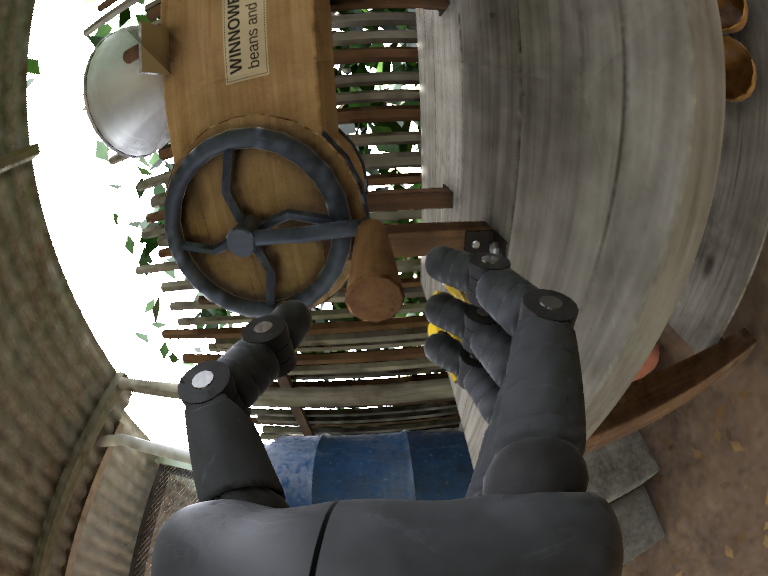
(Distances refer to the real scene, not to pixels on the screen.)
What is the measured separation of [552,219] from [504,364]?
119 millimetres

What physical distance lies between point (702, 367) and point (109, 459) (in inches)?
88.67

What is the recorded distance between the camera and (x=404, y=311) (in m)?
0.973

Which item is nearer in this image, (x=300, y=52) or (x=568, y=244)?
(x=568, y=244)

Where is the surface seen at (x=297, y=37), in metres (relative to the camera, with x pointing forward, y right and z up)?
(0.166, -0.069, 0.200)

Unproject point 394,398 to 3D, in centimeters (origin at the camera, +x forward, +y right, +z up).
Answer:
(101.6, 3.8, -40.3)

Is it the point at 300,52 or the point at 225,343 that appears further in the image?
the point at 225,343

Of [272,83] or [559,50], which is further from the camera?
[272,83]

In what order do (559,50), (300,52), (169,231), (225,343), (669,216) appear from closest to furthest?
(669,216) → (559,50) → (300,52) → (169,231) → (225,343)

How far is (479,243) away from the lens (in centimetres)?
25.8

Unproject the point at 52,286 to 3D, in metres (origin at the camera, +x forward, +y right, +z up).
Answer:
(0.663, -1.412, 0.006)

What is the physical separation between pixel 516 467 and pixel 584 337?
0.136m

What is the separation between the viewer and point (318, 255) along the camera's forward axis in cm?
27.2

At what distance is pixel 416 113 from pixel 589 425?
0.738 m

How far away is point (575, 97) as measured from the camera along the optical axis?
0.111 meters

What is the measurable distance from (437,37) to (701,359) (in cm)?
71.5

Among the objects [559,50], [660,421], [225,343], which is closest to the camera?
[559,50]

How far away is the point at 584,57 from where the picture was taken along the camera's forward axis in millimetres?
92

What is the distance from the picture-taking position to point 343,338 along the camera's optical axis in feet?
3.379

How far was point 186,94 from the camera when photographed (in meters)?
0.177

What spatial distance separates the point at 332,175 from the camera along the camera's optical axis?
0.711 ft

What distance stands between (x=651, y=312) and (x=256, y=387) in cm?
16.9

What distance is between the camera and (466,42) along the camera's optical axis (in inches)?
9.11
